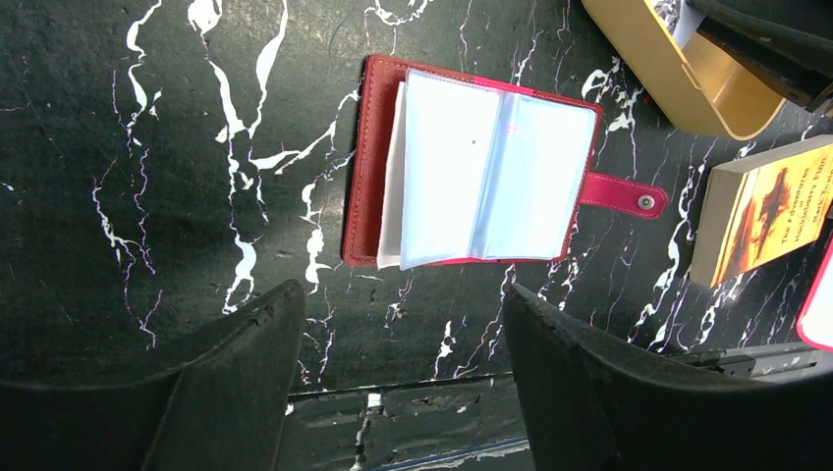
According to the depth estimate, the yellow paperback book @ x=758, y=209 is 14.1 inches from the camera.
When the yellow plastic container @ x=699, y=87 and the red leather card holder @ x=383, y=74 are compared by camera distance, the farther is the yellow plastic container.
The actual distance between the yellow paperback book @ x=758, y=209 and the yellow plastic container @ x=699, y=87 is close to 7.5 inches.
